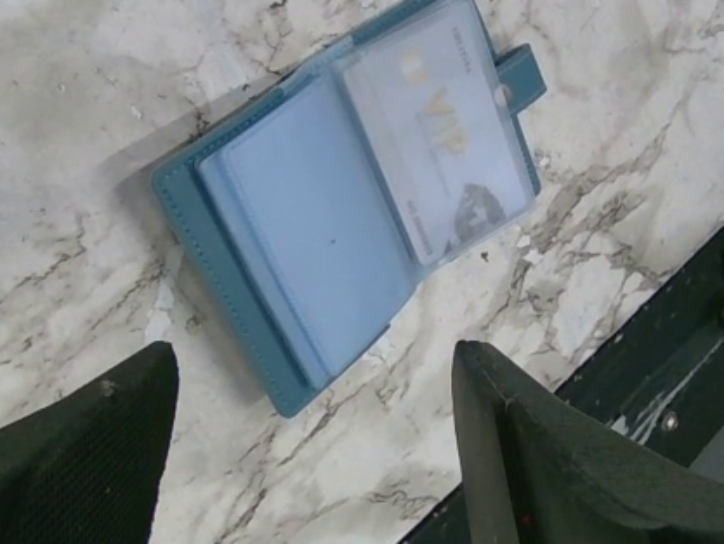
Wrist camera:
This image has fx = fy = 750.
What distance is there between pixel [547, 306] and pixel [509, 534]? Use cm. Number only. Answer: 27.5
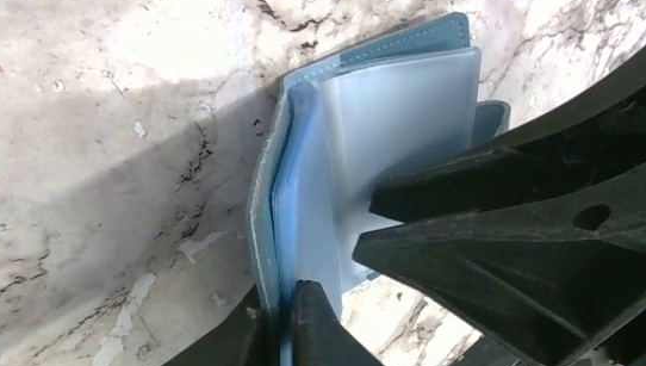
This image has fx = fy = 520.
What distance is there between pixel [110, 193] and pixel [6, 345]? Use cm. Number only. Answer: 5.0
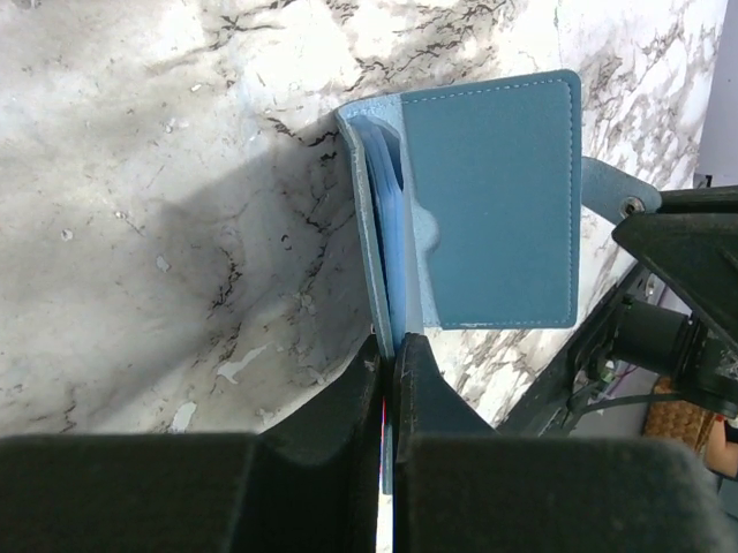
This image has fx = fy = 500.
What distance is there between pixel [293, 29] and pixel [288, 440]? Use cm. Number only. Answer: 12.2
